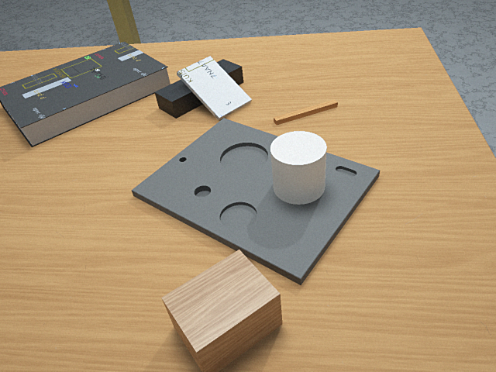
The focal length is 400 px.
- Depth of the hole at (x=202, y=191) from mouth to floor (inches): 0.3 inches
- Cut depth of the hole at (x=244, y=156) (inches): 0.2 inches
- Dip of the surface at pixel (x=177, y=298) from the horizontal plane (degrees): 0 deg
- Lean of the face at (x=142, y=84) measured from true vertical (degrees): 0 deg
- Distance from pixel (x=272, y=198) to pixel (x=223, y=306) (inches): 5.6 inches
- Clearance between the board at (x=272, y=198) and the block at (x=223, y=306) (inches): 0.8 inches
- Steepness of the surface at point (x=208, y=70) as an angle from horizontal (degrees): 27 deg
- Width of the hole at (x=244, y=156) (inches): 2.1 inches
